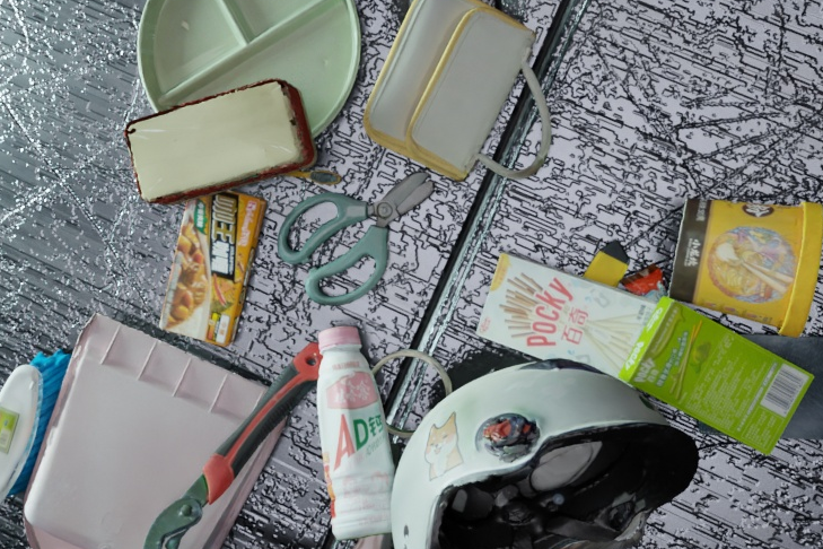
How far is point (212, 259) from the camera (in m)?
1.034
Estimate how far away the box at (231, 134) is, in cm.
98.6
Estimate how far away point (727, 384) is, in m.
0.913
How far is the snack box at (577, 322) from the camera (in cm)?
96.9
